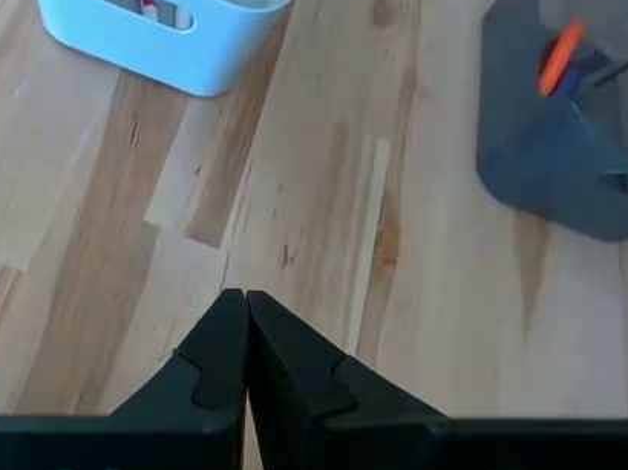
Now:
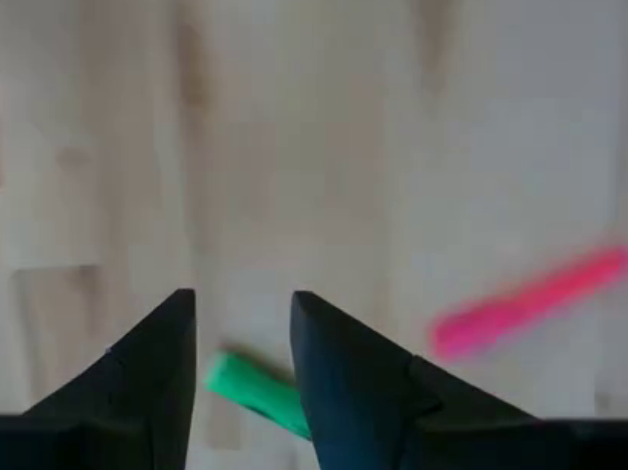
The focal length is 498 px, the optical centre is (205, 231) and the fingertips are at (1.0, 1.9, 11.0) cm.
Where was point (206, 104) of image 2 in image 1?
[395, 265]
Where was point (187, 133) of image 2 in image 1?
[377, 280]
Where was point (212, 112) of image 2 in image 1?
[397, 271]
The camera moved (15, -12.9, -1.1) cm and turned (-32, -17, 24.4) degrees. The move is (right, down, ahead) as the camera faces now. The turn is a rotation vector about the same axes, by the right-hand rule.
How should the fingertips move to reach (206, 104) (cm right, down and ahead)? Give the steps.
In image 1: (395, 265)
Lens distortion: small
Without the rotation = (395, 265) rotated by (32, 17, -24.4) degrees = (578, -222)
Parallax in x = 578 − 206 = 372 px
Pixels from centre = 578 − 205 = 373 px
Depth = (focal length × move right − pixels from centre × move ahead) ÷ parallax = (498 × 15 − 373 × (-1.1)) ÷ 372 = (7470 − (-410.3)) ÷ 372 = 7880.3 ÷ 372 = 21.2 cm
Right of the camera = (x − centre x) × depth ÷ focal length = (206 − 205) × 21.2 ÷ 498 = 0.0 cm
Down from the camera = (y − centre y) × depth ÷ focal length = (104 − 231) × 21.2 ÷ 498 = -5.4 cm
Offset = (right, down, depth) − fingertips = (0.0, -5.4, 21.2) − (1.0, 1.9, 11.0) = (-1.0, -7.3, 10.2) cm
If I closed now, would that point be between the fingertips? no
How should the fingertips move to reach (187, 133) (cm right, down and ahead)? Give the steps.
In image 1: (377, 280)
Lens distortion: small
Without the rotation = (377, 280) rotated by (32, 17, -24.4) degrees = (552, -181)
Parallax in x = 552 − 187 = 365 px
Pixels from centre = 552 − 205 = 347 px
Depth = (focal length × move right − pixels from centre × move ahead) ÷ parallax = (498 × 15 − 347 × (-1.1)) ÷ 365 = (7470 − (-381.7)) ÷ 365 = 7851.7 ÷ 365 = 21.5 cm
Right of the camera = (x − centre x) × depth ÷ focal length = (187 − 205) × 21.5 ÷ 498 = -0.8 cm
Down from the camera = (y − centre y) × depth ÷ focal length = (133 − 231) × 21.5 ÷ 498 = -4.2 cm
Offset = (right, down, depth) − fingertips = (-0.8, -4.2, 21.5) − (1.0, 1.9, 11.0) = (-1.8, -6.1, 10.5) cm
If I closed now, would that point be between the fingertips? no
